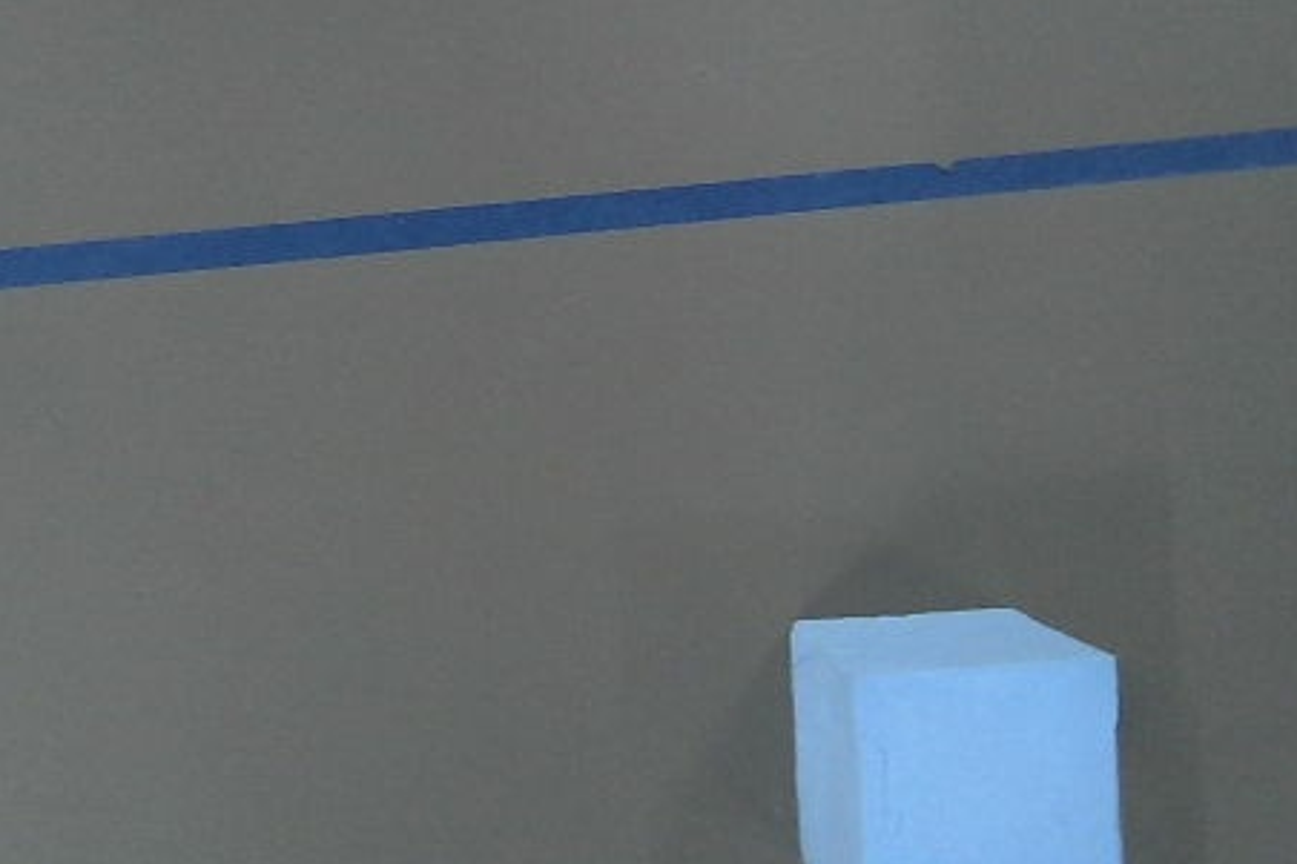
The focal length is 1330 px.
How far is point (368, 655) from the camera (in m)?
0.351
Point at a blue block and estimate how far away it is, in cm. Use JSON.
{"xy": [956, 762], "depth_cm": 29.5}
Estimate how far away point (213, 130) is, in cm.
35.0
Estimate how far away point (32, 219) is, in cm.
34.6
